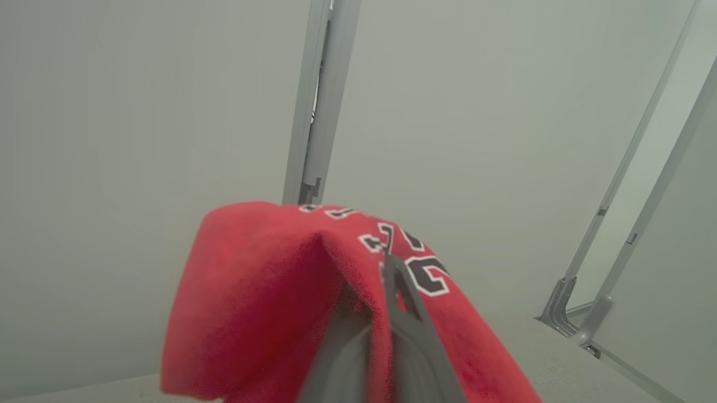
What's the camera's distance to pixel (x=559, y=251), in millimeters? 1096mm
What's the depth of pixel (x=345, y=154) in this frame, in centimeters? 64.3cm
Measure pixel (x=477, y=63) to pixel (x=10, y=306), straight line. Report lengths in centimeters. 81.0cm
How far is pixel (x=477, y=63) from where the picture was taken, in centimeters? 70.0cm
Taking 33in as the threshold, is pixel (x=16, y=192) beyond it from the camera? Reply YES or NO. NO
